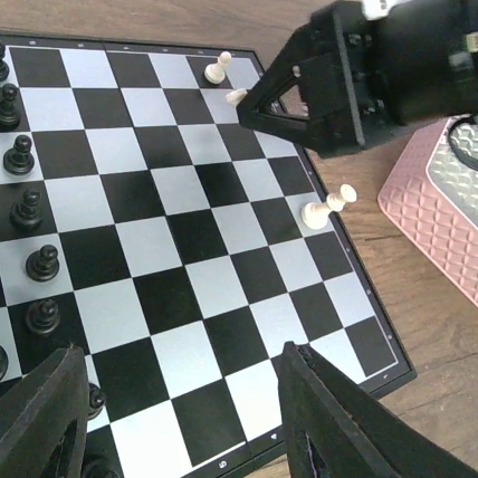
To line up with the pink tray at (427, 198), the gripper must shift right.
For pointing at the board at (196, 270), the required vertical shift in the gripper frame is down.
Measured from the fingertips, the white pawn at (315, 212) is 0.226 metres away.
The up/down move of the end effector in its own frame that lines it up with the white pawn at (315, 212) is 0.054 metres down.
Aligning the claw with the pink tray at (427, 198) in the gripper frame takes 0.192 metres to the right and 0.061 metres down.
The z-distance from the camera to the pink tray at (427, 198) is 0.342 metres.
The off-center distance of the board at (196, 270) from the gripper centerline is 0.007 metres to the right.
